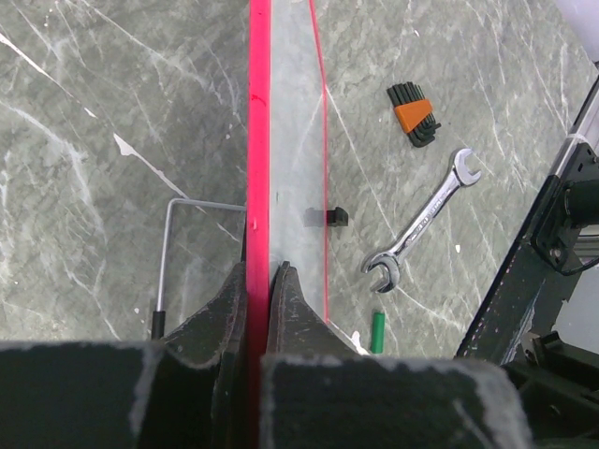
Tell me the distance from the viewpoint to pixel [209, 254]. About 35.9cm.
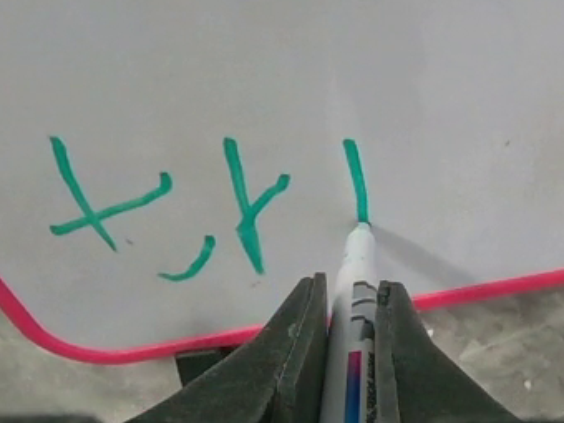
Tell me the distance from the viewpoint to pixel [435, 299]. About 21.9cm.
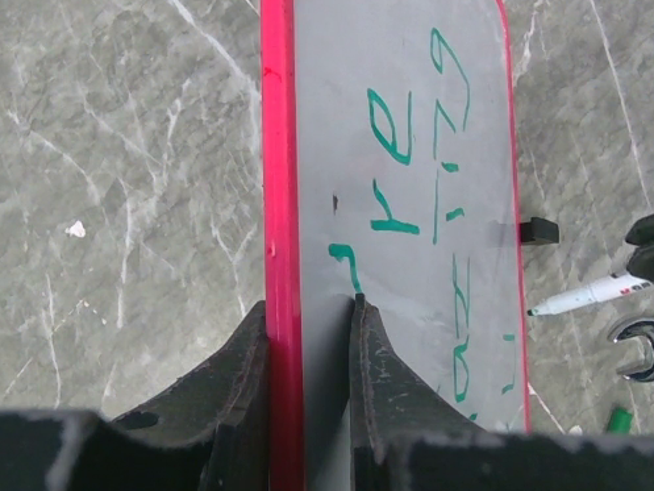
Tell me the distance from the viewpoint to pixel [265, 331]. About 11.8cm.
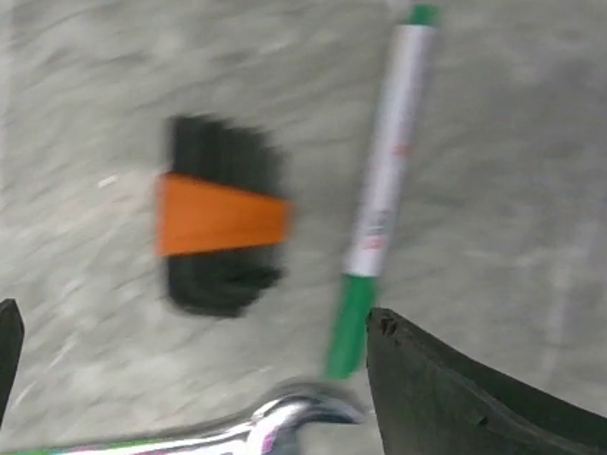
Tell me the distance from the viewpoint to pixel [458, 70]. About 24.6cm.
